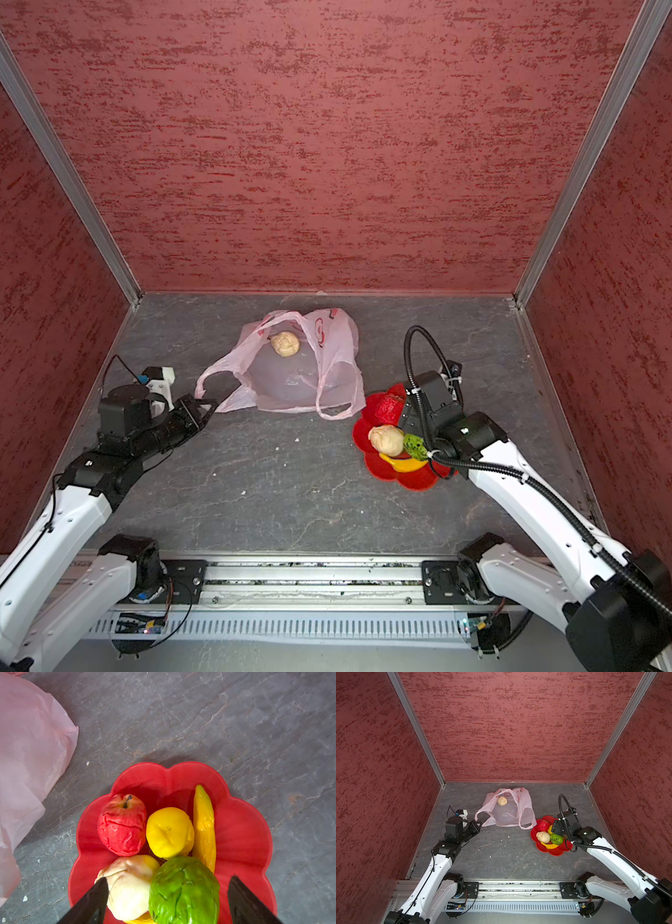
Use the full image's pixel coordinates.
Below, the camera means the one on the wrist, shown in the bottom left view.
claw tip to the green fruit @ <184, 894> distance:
0.055 m
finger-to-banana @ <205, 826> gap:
0.119 m
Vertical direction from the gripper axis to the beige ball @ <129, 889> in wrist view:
Down
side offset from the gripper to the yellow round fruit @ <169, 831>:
0.005 m right
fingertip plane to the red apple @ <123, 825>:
0.086 m
